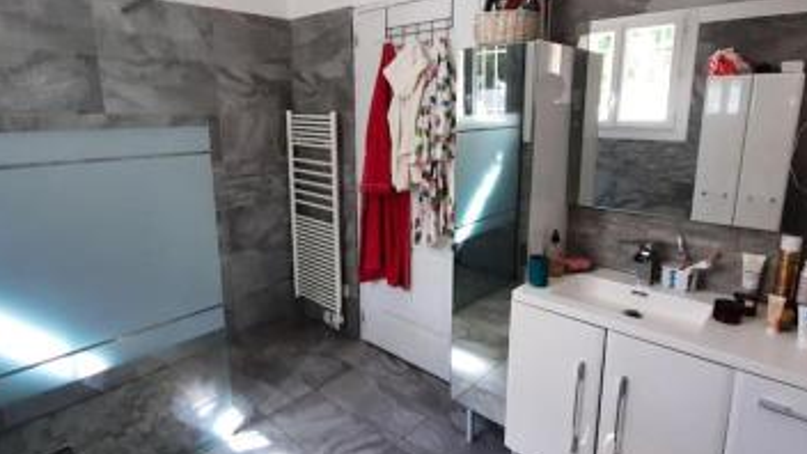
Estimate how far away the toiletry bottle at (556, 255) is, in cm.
185.4
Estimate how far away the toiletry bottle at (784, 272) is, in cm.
139.9
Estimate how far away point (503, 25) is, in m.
1.742
